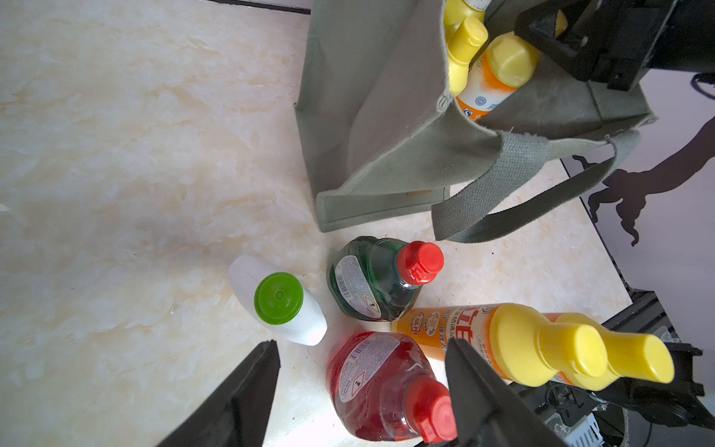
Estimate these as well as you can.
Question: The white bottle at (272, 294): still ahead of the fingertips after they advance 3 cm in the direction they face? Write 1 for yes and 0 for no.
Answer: 1

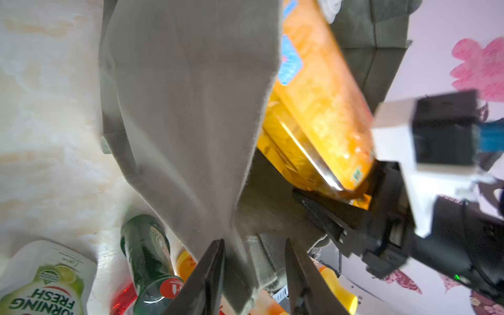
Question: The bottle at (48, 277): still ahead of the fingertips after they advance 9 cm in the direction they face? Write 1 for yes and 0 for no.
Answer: 0

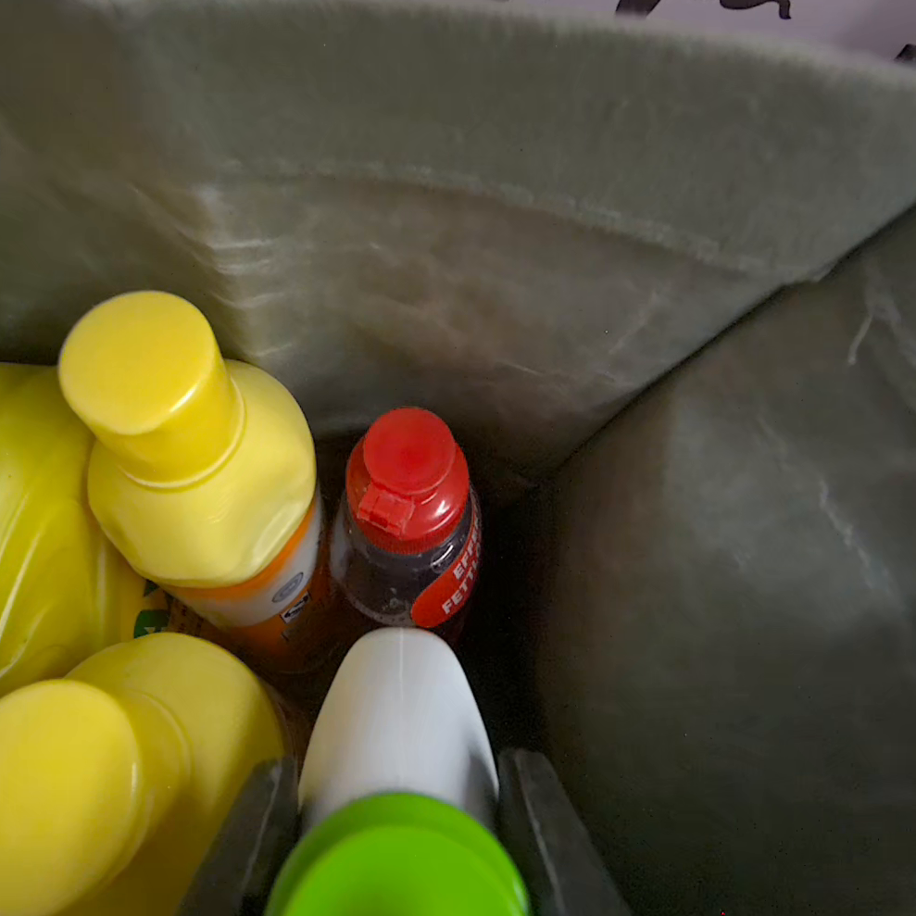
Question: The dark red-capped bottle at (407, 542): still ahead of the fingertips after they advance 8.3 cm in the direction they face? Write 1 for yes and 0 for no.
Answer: 0

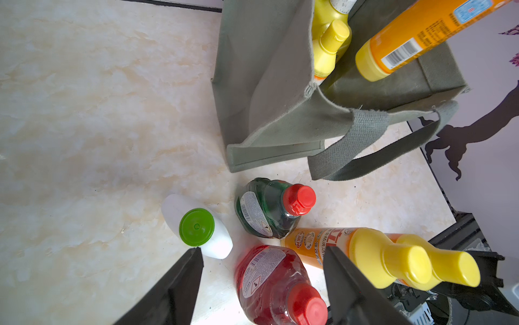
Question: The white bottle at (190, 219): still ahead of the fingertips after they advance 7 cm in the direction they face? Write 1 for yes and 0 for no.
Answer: 0

